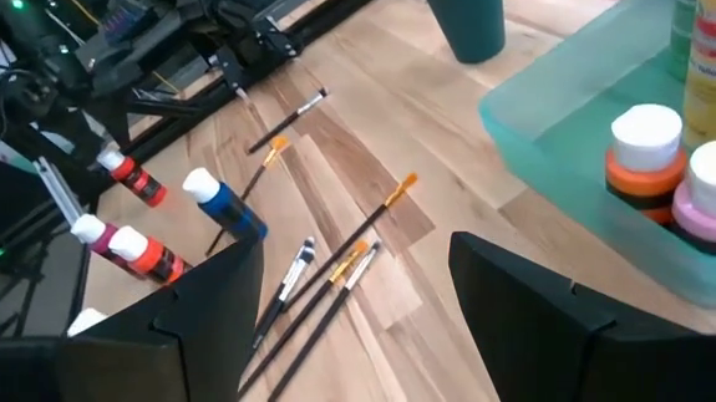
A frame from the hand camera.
If the image were displayed upside down on a monitor, which of the white cap seen at (648, 128) or the pink paint bottle seen at (695, 194) would a viewer see further down the screen?
Answer: the white cap
To bring the pink paint bottle seen at (695, 194) and the gripper together by moving only the pink paint bottle seen at (695, 194), which way should it go in the camera view: right or left?
Answer: left
